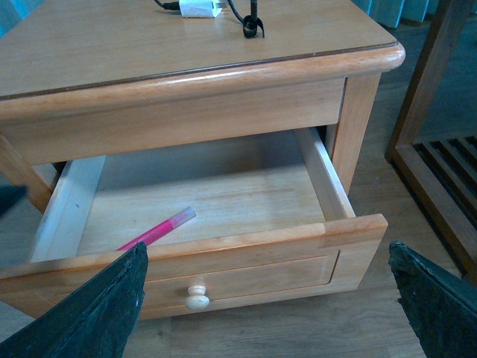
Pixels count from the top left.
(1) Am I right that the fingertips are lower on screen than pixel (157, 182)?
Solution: yes
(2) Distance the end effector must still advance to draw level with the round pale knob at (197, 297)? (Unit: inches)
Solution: 4.8 inches
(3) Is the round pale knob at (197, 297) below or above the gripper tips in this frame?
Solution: below
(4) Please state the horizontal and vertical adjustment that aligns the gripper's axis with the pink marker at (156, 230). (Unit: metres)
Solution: 0.118 metres to the left, then 0.182 metres down
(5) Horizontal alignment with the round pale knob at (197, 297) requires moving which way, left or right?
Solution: left
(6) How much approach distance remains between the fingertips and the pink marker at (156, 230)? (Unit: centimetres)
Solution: 23.4 centimetres
